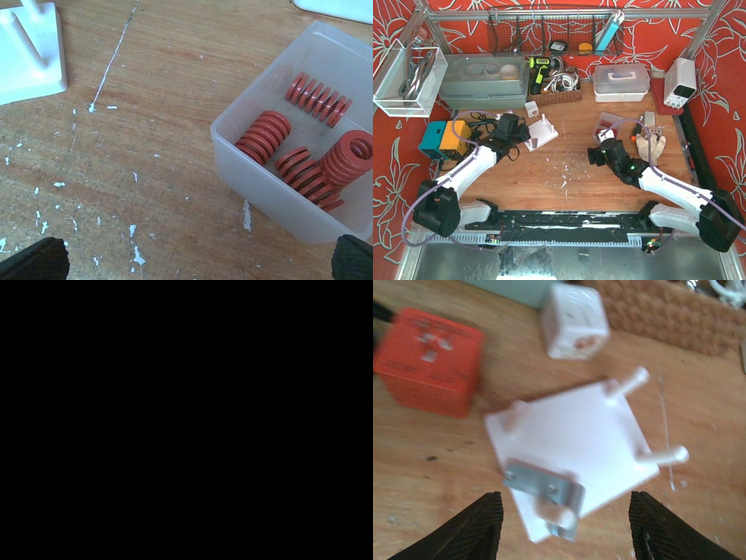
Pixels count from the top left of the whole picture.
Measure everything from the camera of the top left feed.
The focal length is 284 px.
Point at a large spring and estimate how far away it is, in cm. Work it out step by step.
Location: (350, 160)
Opposite edges: (339, 139), (362, 174)
Span in pixels = √((362 - 339)² + (174 - 139)²) = 42 px
Real span ≈ 2.9 cm
Depth = focal length · real span / span in pixels = 284 · 2.9 / 42 = 19.6 cm
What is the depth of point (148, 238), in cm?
21.5
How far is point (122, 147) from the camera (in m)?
0.25
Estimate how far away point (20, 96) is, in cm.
26.4
